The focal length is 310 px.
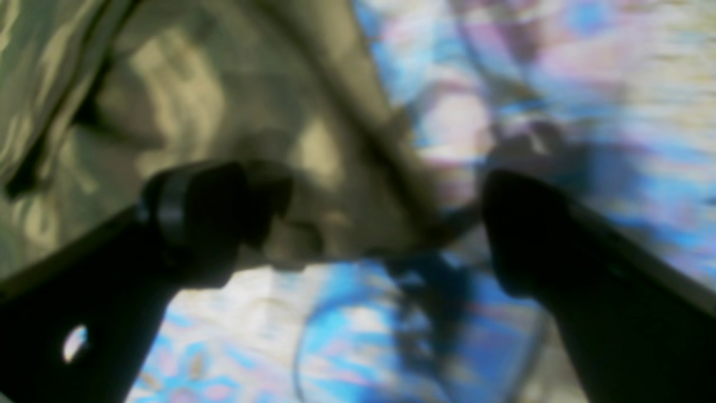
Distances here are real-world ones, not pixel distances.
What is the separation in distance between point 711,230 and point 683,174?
27 millimetres

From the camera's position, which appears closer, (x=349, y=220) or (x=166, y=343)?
(x=349, y=220)

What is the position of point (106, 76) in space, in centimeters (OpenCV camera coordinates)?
(-10.0, -4.9, 12.0)

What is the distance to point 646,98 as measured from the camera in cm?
13.1

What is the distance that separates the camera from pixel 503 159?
5.50 inches

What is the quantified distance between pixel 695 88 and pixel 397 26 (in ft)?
0.430

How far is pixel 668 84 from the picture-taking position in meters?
0.130

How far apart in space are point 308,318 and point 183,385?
0.284 ft

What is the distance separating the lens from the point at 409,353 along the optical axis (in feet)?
0.498

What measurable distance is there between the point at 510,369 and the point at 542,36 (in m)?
0.153

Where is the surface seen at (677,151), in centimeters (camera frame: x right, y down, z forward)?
(13.8, -2.2, 13.1)

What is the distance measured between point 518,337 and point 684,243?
8.3 centimetres

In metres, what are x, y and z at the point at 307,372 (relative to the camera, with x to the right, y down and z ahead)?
(-0.027, 0.089, 0.160)

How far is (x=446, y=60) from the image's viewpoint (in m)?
0.138

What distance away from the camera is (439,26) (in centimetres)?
13.7

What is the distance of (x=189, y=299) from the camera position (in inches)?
6.48

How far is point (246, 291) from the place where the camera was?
160mm

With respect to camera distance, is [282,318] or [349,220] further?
[282,318]

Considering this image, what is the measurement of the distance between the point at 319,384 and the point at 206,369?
2.54 inches

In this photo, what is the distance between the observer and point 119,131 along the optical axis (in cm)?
12.1

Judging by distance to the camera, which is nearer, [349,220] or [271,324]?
[349,220]
